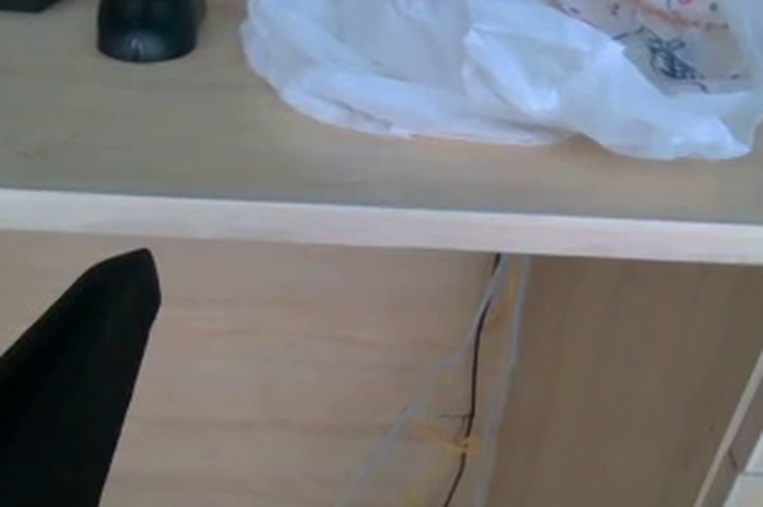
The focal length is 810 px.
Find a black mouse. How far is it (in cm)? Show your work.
Location: (152, 3)
Opposite edges: (98, 17), (202, 17)
Size in the image = 202 - 98 = 104 px
Physical size ~ 5.3 cm
Distance from the camera = focal length * physical size / size in the image = 810 * 5.3 / 104 = 41.3 cm
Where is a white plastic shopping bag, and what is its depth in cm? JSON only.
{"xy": [495, 3], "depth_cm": 30.3}
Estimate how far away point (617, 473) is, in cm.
58.6
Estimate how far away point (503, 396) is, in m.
0.949
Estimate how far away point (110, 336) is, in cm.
10.7
